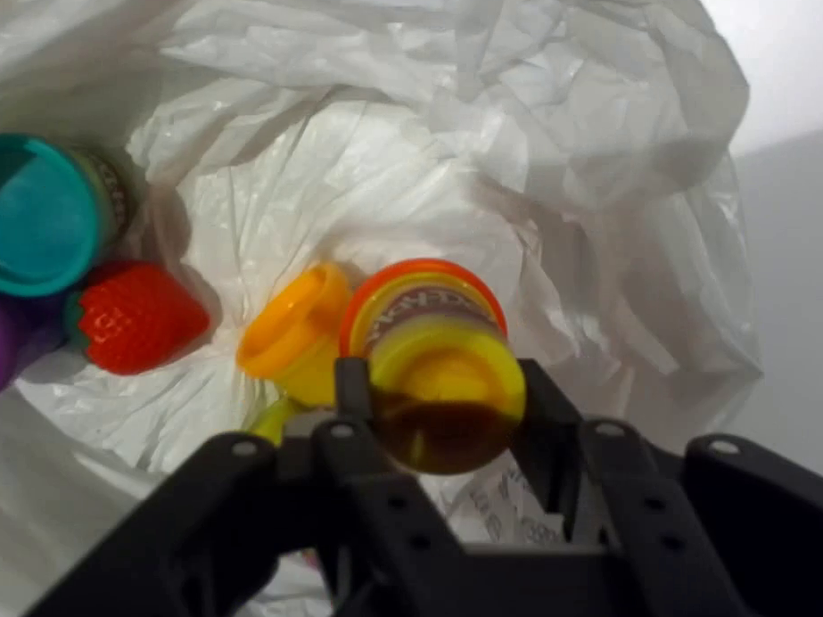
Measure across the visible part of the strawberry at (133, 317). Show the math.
True size ≈ 4.1 cm
Endpoints: (90, 361), (173, 278)
Apparent size = √((173 - 90)² + (361 - 278)²) = 117 px
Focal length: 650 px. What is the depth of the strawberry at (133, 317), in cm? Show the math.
Distance = focal length · true size / apparent size = 650 · 4.1 / 117 = 22.8 cm
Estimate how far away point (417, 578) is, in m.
0.08
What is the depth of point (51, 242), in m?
0.21
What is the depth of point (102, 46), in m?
0.19
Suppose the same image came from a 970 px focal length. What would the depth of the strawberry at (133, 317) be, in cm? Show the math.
Distance = focal length · true size / apparent size = 970 · 4.1 / 117 = 34.0 cm
